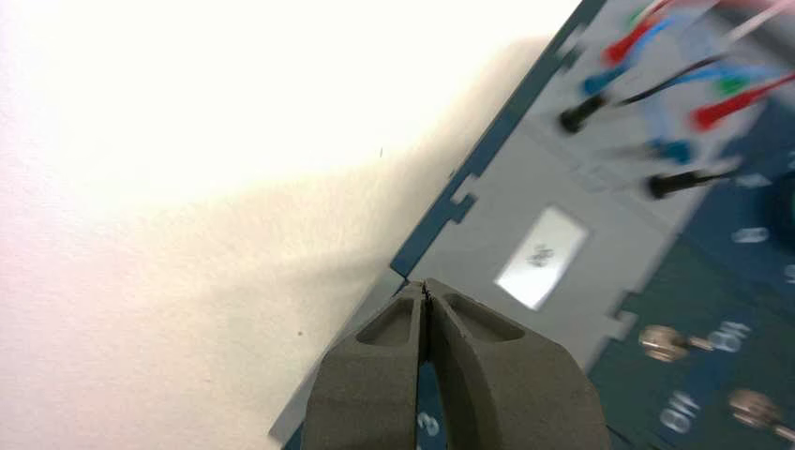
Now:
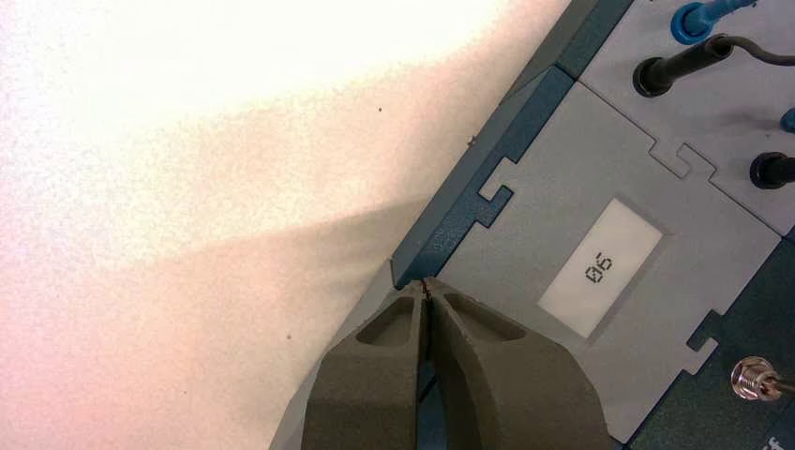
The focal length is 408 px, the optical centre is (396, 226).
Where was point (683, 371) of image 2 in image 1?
[611, 337]
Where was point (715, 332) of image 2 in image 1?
[632, 306]
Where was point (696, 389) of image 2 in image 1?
[622, 351]
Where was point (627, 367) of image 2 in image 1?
[567, 333]
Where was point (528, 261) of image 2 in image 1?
[488, 249]
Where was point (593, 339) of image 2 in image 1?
[540, 310]
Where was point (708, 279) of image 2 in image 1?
[623, 266]
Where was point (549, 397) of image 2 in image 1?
on the gripper
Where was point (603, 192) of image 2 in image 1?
[541, 201]
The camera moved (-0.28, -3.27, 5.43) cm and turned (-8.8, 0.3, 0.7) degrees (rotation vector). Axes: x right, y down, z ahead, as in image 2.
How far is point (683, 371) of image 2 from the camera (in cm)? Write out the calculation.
Match in image 1: (611, 337)
Lens distortion: small
Corrected for the turn = (611, 337) rotated by (8.8, -0.3, -0.7) degrees = (603, 269)
Shift in y = 269 − 371 = -102 px
Pixels from centre = 269 − 226 = 43 px
Depth = (focal length × move down − pixels from centre × move ahead) ÷ shift = (408 × (-3.27) − 43 × 5.43) ÷ (-102) = (-1334.16 − 233.49) ÷ (-102) = -1567.65 ÷ (-102) = 15.4 cm
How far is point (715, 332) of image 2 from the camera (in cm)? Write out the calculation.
Match in image 1: (632, 306)
Lens distortion: small
Corrected for the turn = (632, 306) rotated by (8.8, -0.3, -0.7) degrees = (626, 239)
Shift in y = 239 − 332 = -93 px
Pixels from centre = 239 − 226 = 13 px
Depth = (focal length × move down − pixels from centre × move ahead) ÷ shift = (408 × (-3.27) − 13 × 5.43) ÷ (-93) = (-1334.16 − 70.59) ÷ (-93) = -1404.75 ÷ (-93) = 15.1 cm
